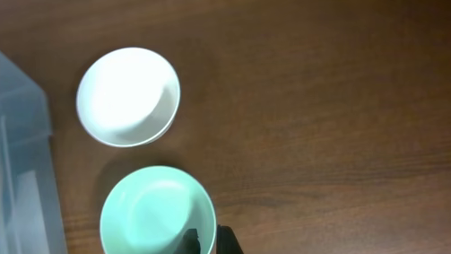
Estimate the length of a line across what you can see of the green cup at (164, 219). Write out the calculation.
Real size ≈ 12.1 cm
Endpoints: (103, 246), (210, 200)
Apparent size = √((210 − 103)² + (246 − 200)²) = 116 px
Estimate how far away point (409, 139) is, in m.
0.344
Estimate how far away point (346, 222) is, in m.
0.327
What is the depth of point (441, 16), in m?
0.378
